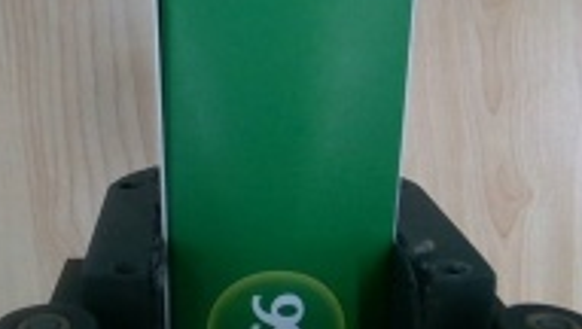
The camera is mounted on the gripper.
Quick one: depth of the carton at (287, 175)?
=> Around 82 millimetres
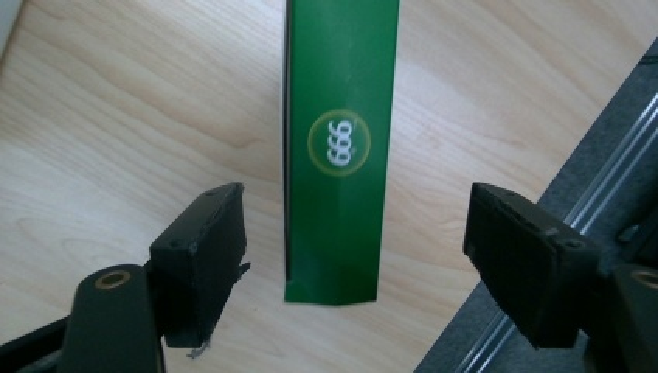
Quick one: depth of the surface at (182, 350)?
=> Around 247 millimetres
